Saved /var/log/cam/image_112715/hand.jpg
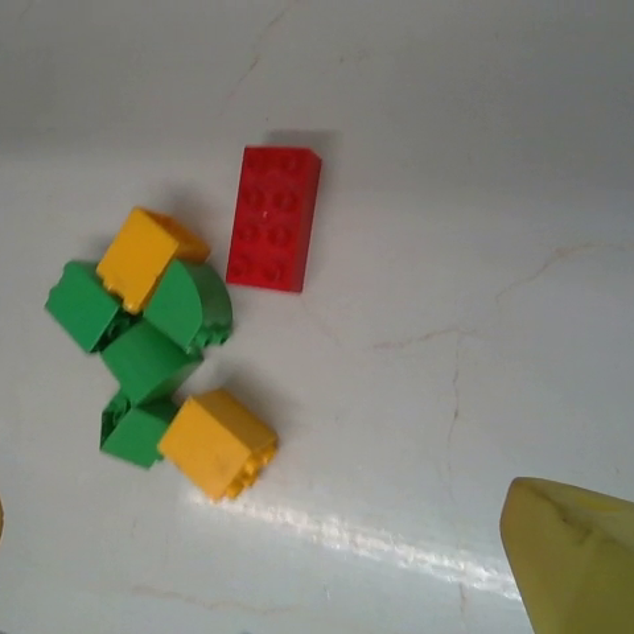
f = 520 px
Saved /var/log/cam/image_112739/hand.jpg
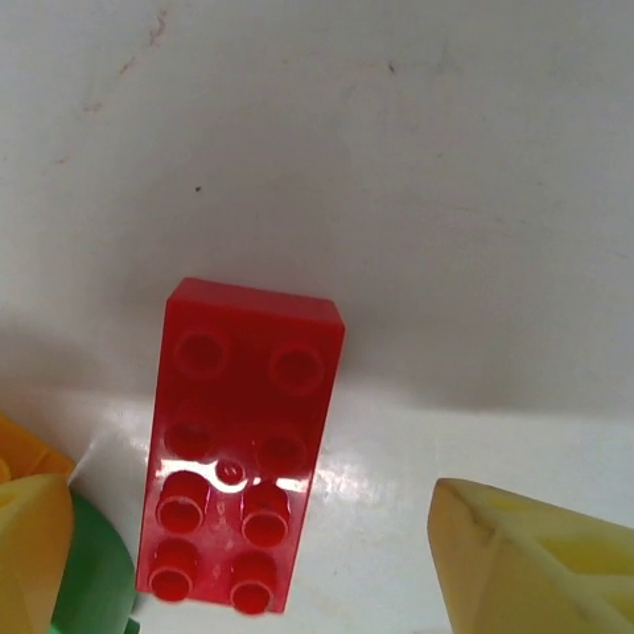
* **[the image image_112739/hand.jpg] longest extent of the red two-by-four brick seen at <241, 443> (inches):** 2.6
